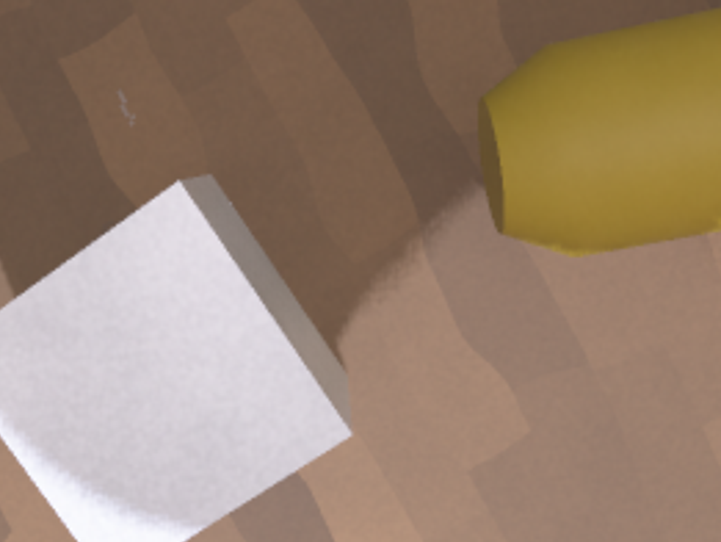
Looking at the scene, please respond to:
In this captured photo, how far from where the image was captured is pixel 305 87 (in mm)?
130

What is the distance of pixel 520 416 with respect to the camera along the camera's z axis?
5.31 inches

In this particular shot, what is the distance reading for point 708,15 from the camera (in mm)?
116

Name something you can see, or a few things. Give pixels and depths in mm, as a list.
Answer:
- block [156, 380]: 104 mm

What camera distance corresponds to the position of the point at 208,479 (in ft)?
0.34

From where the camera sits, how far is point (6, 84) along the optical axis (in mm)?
129
